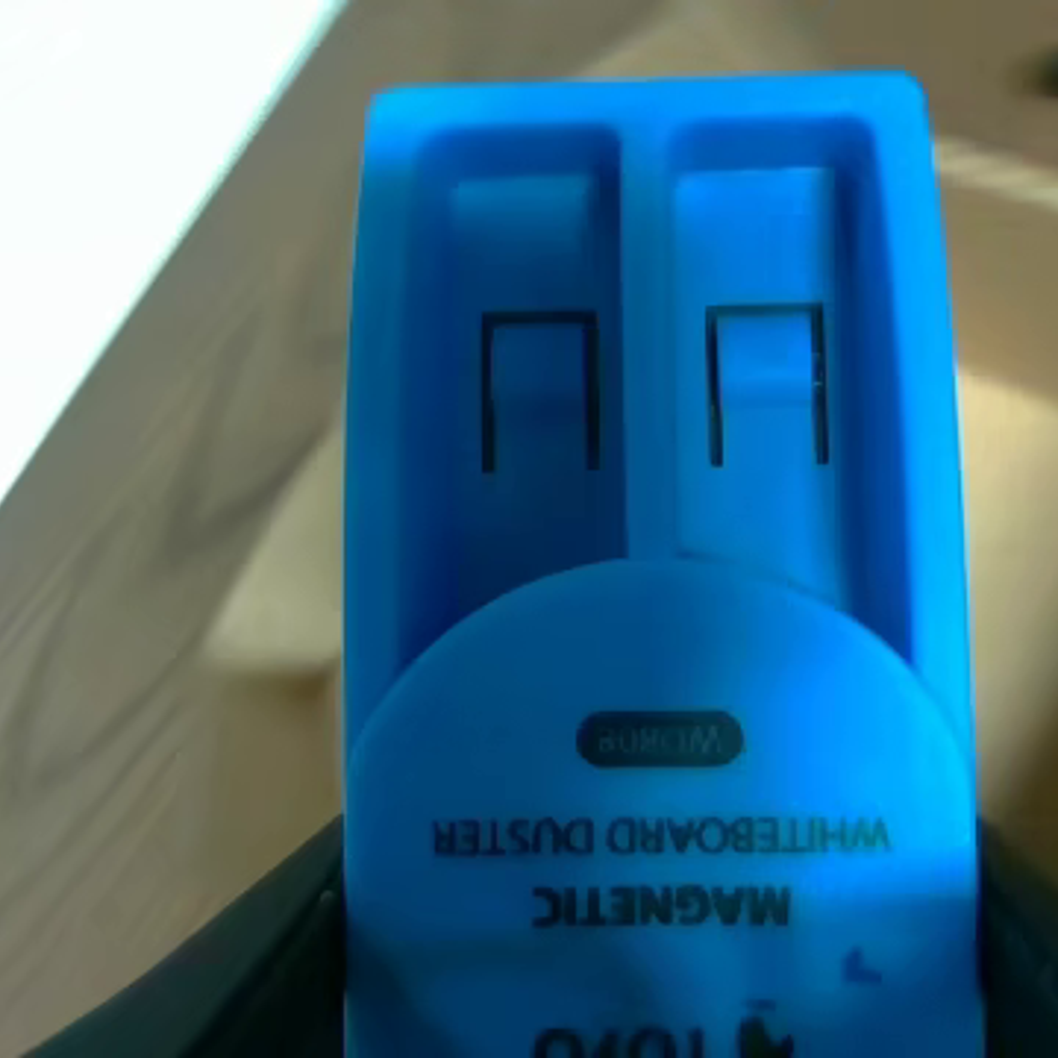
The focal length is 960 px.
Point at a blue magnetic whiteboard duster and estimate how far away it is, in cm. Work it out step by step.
Position in the image: (662, 853)
Endpoints: (347, 573), (961, 564)
Size in the image = √((961 - 347)² + (573 - 564)²) = 614 px
Physical size ≈ 5.2 cm
Distance from the camera = focal length · physical size / size in the image = 960 · 5.2 / 614 = 8.1 cm
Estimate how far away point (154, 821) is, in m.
0.341
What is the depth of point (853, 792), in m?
0.075
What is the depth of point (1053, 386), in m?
0.255
